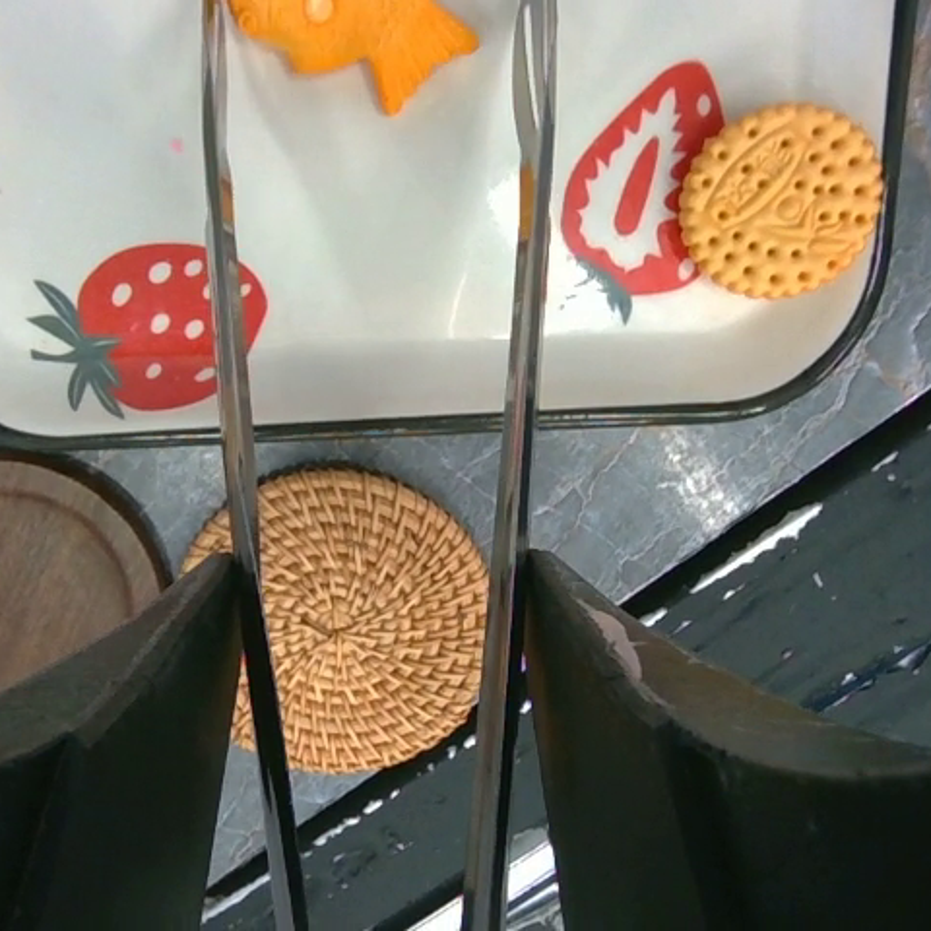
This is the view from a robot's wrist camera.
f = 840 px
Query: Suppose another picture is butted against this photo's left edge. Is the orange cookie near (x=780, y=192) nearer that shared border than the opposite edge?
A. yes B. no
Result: B.
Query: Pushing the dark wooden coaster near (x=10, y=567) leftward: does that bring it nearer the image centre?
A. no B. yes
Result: A.
